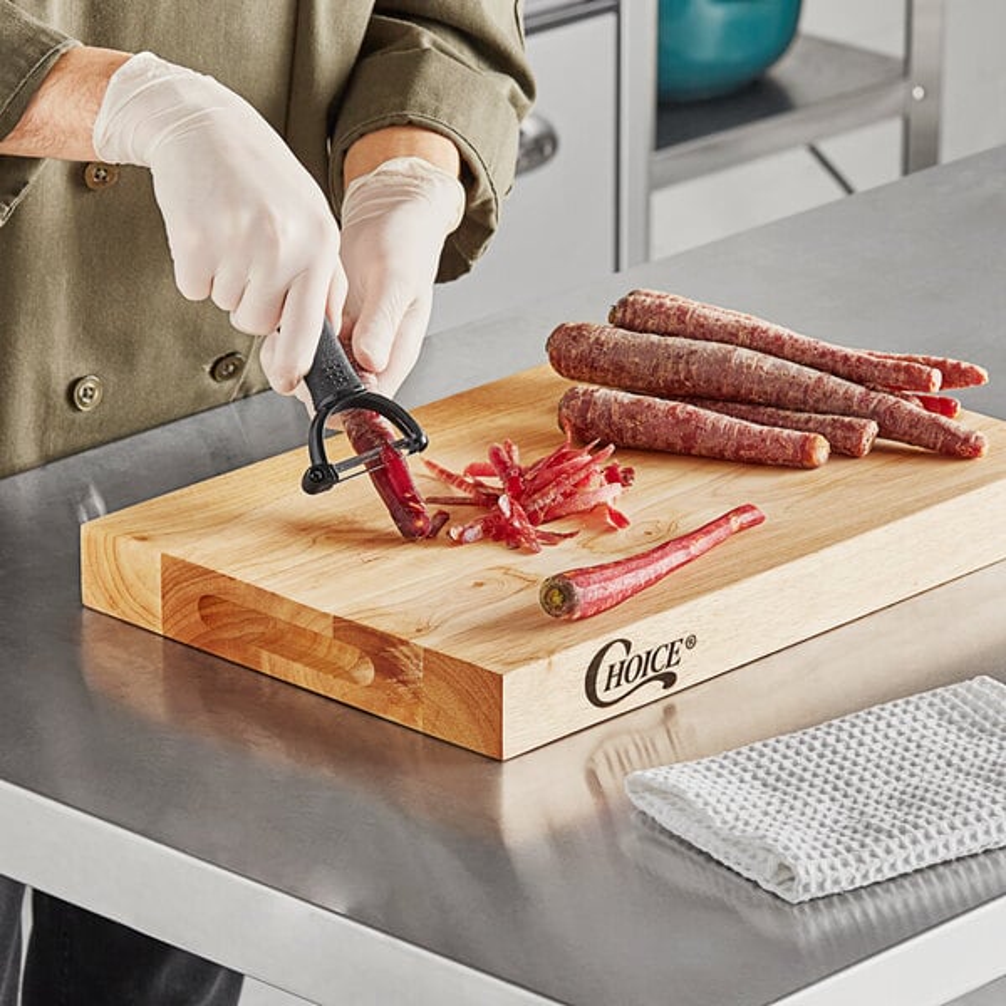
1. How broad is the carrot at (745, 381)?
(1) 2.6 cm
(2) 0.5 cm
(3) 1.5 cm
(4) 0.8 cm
1
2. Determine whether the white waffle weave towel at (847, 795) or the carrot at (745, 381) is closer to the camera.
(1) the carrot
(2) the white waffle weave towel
2
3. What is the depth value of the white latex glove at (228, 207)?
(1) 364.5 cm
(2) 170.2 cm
2
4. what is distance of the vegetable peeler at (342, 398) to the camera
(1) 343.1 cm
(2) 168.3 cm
2
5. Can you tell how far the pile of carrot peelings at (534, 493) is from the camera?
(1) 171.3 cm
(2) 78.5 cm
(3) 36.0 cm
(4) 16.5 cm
1
